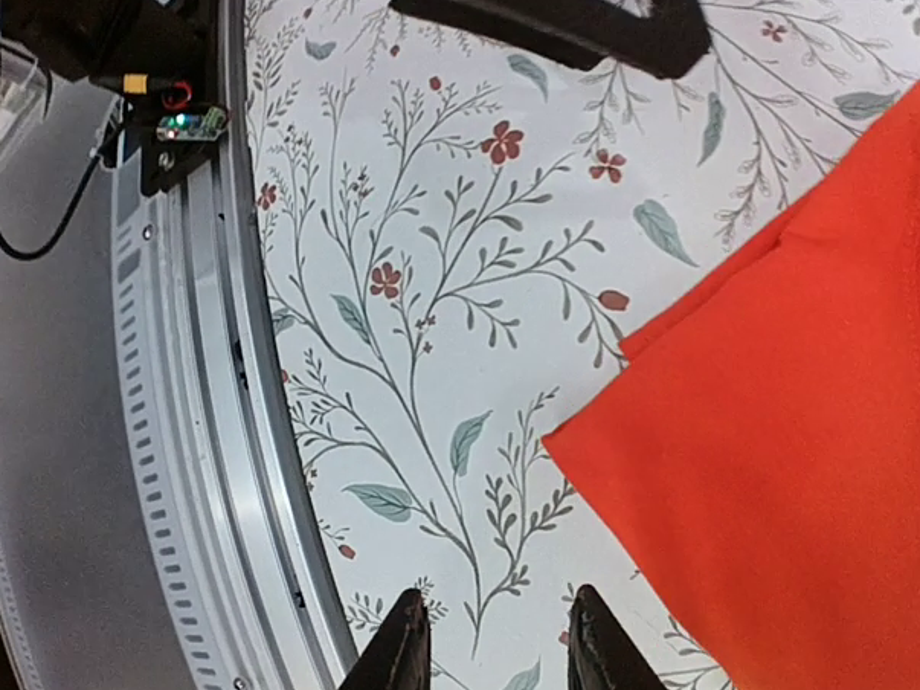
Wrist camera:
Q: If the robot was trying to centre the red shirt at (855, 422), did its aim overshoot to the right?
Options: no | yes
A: no
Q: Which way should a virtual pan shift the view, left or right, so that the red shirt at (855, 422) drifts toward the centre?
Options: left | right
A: right
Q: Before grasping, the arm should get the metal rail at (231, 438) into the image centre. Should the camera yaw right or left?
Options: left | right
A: left
